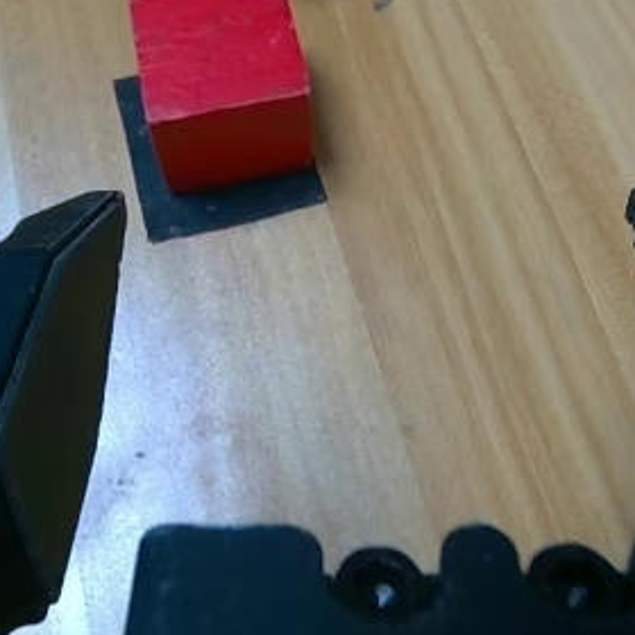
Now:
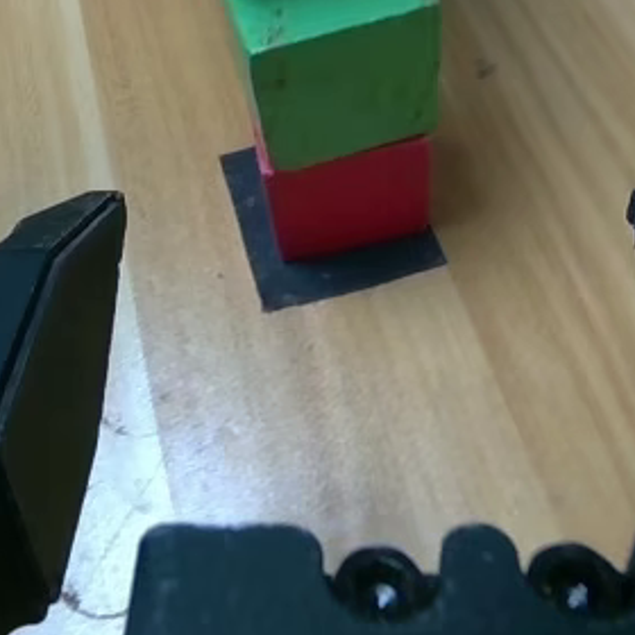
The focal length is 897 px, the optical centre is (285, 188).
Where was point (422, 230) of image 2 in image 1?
[306, 166]
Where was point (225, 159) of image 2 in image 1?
[118, 84]
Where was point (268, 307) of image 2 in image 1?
[154, 237]
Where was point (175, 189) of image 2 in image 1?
[67, 113]
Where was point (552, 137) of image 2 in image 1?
[438, 75]
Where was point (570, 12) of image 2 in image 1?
out of view
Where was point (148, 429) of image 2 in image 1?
hidden
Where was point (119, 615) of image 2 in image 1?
hidden
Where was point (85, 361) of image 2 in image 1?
on the gripper
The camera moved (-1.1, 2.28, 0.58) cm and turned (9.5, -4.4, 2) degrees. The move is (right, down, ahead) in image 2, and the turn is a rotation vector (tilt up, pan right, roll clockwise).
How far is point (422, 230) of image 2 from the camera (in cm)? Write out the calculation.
Same point in image 1: (306, 166)
Lens distortion: small
With the camera's turn undone = (306, 166) rotated by (-9.5, 4.4, -2) degrees = (378, 314)
Parallax in y = 314 − 230 = 84 px
Pixels from centre = 314 − 188 = 126 px
Depth = (focal length × move down − pixels from centre × move ahead) ÷ parallax = (897 × 2.28 − 126 × 0.58) ÷ 84 = (2045.16 − 73.08) ÷ 84 = 1972.08 ÷ 84 = 23.5 cm
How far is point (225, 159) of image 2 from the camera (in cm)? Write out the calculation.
Same point in image 1: (118, 84)
Lens distortion: small
With the camera's turn undone = (118, 84) rotated by (-9.5, 4.4, -2) degrees = (188, 238)
Parallax in y = 238 − 159 = 79 px
Pixels from centre = 238 − 188 = 50 px
Depth = (focal length × move down − pixels from centre × move ahead) ÷ parallax = (897 × 2.28 − 50 × 0.58) ÷ 79 = (2045.16 − 29) ÷ 79 = 2016.16 ÷ 79 = 25.5 cm
